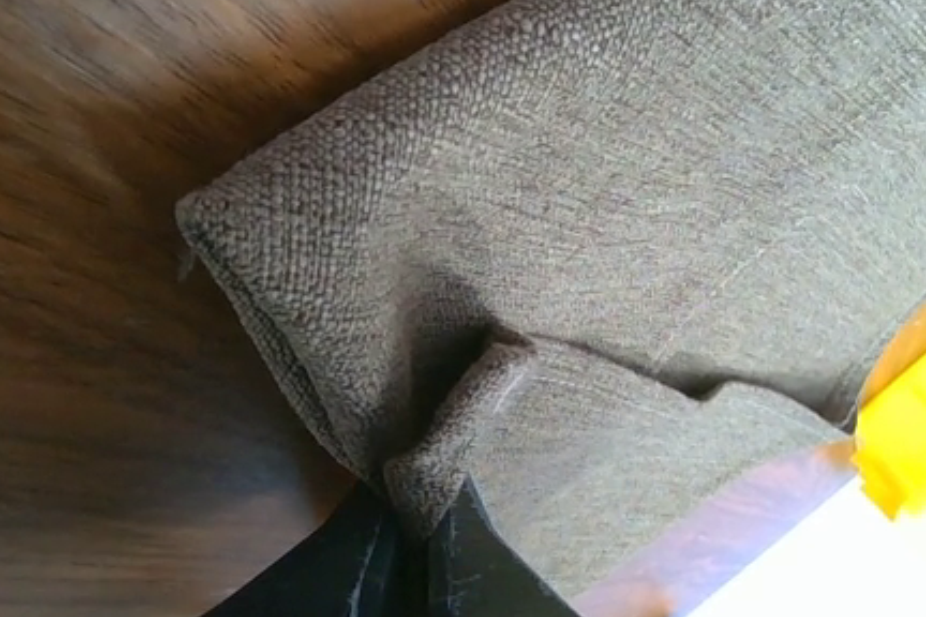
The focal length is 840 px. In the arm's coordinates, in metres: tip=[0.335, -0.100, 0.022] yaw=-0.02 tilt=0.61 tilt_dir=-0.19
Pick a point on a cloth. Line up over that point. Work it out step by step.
Cloth: at (594, 260)
Going straight down, the gripper lands at: (387, 421)
Gap right in the image ≈ 0.033 m
Gap up in the image ≈ 0.036 m
Image right, in the arm's axes = (cos(yaw), sin(yaw)) = (cos(-0.02), sin(-0.02)) = (1.000, -0.020)
Image up, in the arm's axes = (-sin(yaw), cos(yaw)) = (0.020, 1.000)
Move = gap right * image right + gap up * image up = 0.033 * (1.000, -0.020) + 0.036 * (0.020, 1.000) = (0.034, 0.035) m
New position = tip + move = (0.335, -0.100) + (0.034, 0.035) = (0.369, -0.065) m
Length of the move = sqrt(0.034^2 + 0.035^2) = 0.049 m
Lined up to begin with (within 0.02 m)? 0.049 >= 0.02, so no
